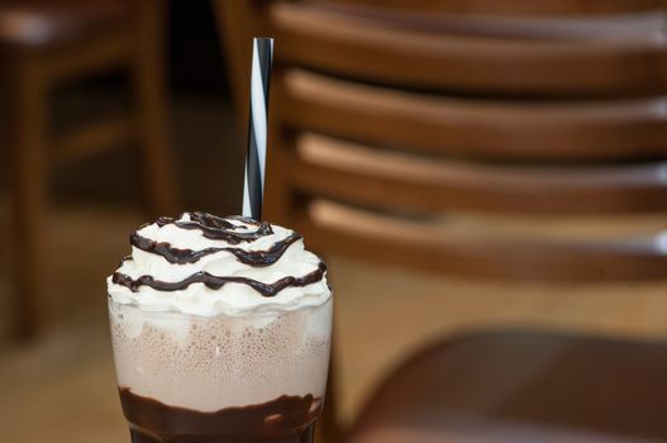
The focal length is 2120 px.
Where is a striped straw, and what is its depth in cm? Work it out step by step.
Location: (257, 128)
Edge pixels: (252, 218), (263, 38)
Size in pixels = sqrt((263 - 252)^2 + (218 - 38)^2) = 180 px
Actual size ≈ 7.5 cm
Depth = focal length * actual size / size in pixels = 2120 * 7.5 / 180 = 88.3 cm
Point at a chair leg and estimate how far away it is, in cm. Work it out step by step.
Location: (27, 189)
Edge pixels: (27, 55), (27, 336)
Size in pixels = 336 - 55 = 281 px
Actual size ≈ 37.3 cm
Depth = focal length * actual size / size in pixels = 2120 * 37.3 / 281 = 281.4 cm
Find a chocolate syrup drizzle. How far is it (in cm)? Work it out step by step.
Location: (219, 282)
Edge pixels: (115, 282), (323, 275)
Size in pixels = sqrt((323 - 115)^2 + (282 - 275)^2) = 208 px
Actual size ≈ 8.4 cm
Depth = focal length * actual size / size in pixels = 2120 * 8.4 / 208 = 85.6 cm
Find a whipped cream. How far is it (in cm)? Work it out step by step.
Location: (219, 268)
Edge pixels: (120, 266), (325, 271)
Size in pixels = sqrt((325 - 120)^2 + (271 - 266)^2) = 205 px
Actual size ≈ 8.4 cm
Depth = focal length * actual size / size in pixels = 2120 * 8.4 / 205 = 86.9 cm
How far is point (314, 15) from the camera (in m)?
1.34
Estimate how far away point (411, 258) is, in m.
1.34
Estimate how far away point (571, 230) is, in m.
3.43
